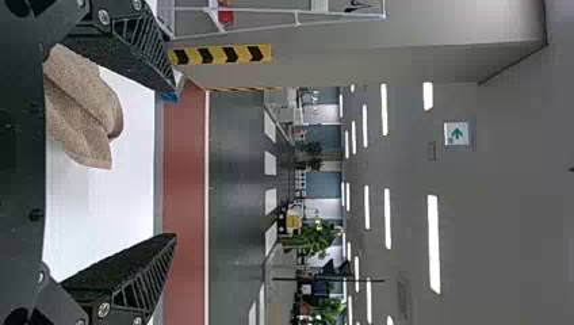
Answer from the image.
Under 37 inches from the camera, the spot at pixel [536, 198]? No
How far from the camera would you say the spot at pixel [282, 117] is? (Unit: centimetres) 847.6 centimetres
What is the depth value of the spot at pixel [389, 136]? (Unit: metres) 6.171 metres
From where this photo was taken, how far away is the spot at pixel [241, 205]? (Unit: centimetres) 459.7 centimetres
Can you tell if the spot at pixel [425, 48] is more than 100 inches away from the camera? No
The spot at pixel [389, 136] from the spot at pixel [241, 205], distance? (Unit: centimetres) 346.0 centimetres
